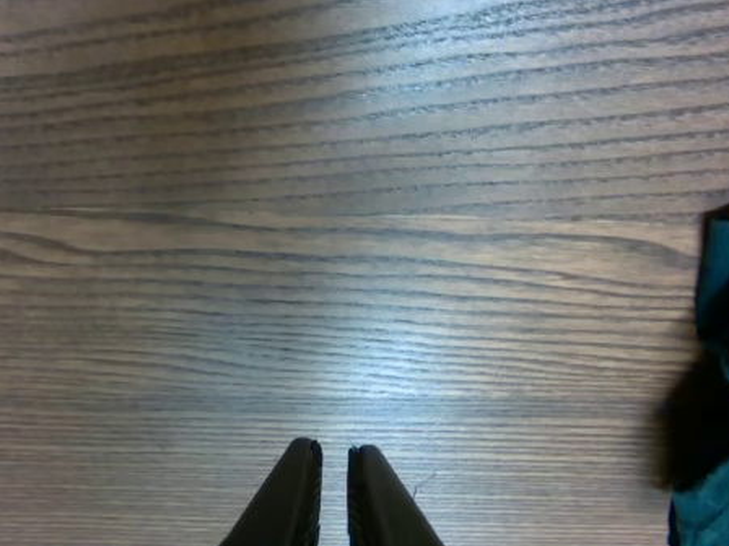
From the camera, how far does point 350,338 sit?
0.618ft

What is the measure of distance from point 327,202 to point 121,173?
2.50 inches

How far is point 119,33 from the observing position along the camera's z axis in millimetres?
141

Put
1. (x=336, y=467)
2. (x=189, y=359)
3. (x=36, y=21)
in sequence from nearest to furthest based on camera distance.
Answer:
(x=36, y=21) → (x=189, y=359) → (x=336, y=467)

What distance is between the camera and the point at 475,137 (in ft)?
0.53

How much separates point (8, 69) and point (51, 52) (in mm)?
13

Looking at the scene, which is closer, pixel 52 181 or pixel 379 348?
pixel 52 181

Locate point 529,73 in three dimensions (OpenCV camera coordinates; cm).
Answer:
(4.7, -5.7, 15.4)

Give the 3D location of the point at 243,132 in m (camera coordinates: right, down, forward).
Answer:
(-0.036, -0.042, 0.155)

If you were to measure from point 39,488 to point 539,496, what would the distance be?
0.21m

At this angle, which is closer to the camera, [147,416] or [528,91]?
[528,91]

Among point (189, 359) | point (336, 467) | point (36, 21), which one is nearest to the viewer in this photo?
point (36, 21)

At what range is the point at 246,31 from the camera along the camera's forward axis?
0.14 meters

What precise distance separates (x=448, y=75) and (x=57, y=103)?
11.2cm

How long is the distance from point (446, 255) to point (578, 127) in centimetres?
5.5

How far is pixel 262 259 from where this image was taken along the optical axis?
0.567 feet

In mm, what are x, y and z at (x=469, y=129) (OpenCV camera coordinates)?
(31, -43, 159)

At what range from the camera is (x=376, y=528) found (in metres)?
0.06

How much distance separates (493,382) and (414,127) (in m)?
0.10

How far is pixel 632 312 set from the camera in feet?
0.63

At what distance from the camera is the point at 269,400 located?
0.20 metres

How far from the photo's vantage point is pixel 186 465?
210 mm

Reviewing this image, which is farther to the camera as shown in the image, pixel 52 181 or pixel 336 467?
pixel 336 467
